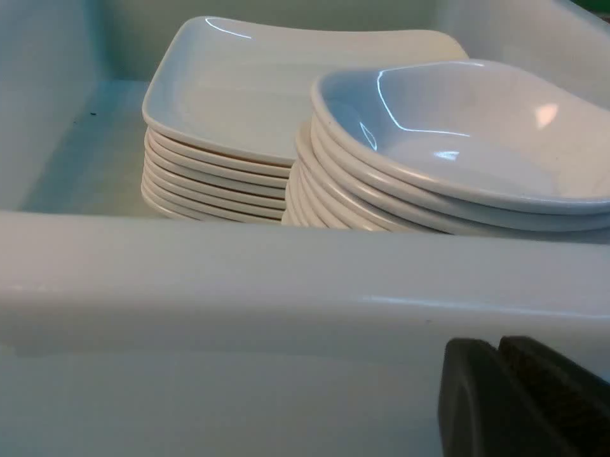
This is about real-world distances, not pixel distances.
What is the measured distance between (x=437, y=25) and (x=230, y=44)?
215 mm

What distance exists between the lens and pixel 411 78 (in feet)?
0.877

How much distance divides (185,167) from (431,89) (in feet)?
0.462

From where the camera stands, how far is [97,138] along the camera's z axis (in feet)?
1.624

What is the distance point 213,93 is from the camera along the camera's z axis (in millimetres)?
400

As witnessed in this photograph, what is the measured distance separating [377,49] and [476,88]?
0.779ft

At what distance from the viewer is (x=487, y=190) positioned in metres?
0.178

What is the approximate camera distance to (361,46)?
0.498 metres

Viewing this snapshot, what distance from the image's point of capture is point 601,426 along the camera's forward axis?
0.259 ft

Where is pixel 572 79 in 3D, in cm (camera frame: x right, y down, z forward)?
(15.2, -8.5, 34.0)

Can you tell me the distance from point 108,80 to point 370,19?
0.274 meters

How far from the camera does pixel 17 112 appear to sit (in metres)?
0.400

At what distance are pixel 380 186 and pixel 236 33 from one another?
1.196 ft

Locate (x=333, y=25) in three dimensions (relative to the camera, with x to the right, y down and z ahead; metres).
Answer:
(0.028, -0.204, 0.581)

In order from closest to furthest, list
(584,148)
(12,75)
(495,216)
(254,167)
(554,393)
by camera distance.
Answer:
(554,393) → (495,216) → (584,148) → (254,167) → (12,75)

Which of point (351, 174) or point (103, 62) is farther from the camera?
point (103, 62)

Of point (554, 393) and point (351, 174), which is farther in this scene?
point (351, 174)

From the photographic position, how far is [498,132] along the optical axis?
10.11 inches

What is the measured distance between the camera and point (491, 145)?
0.834ft

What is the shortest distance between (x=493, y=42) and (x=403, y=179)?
31.6cm

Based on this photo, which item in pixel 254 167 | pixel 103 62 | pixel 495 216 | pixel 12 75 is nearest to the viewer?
pixel 495 216

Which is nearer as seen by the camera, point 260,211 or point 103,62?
point 260,211

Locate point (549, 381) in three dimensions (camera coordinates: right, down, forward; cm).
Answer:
(3.9, 2.5, 9.5)
